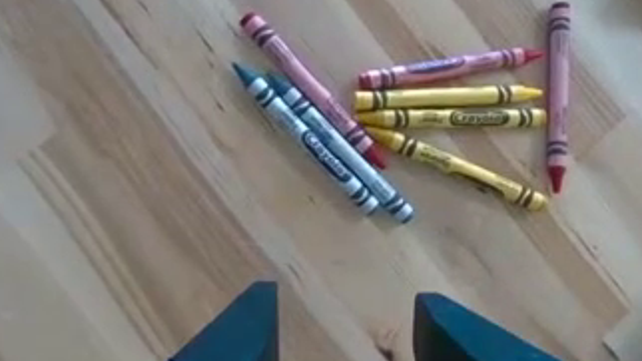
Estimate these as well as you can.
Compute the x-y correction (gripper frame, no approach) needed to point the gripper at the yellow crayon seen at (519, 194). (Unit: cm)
Right: 9.0 cm and down: 4.6 cm.
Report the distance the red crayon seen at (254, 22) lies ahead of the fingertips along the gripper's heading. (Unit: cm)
20.0 cm.
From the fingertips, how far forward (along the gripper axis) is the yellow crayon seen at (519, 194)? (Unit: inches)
7.4 in.
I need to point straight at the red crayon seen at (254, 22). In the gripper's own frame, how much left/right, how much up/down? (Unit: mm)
Left: 32 mm and up: 30 mm.
